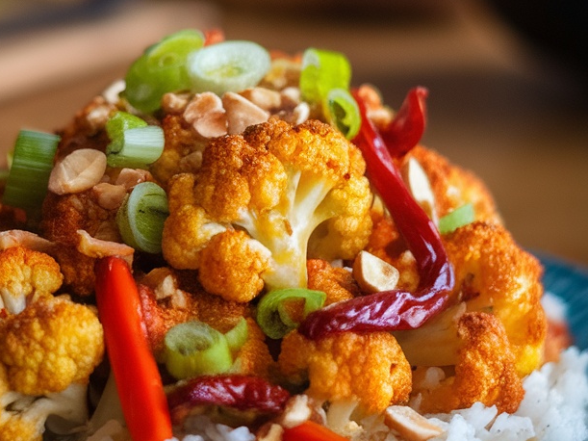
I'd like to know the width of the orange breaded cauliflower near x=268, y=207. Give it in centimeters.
about 5.6 cm
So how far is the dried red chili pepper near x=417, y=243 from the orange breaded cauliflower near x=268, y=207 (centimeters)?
about 4.2 cm
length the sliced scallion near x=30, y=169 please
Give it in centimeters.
about 2.1 cm
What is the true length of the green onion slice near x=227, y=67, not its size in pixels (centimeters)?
about 2.3 cm
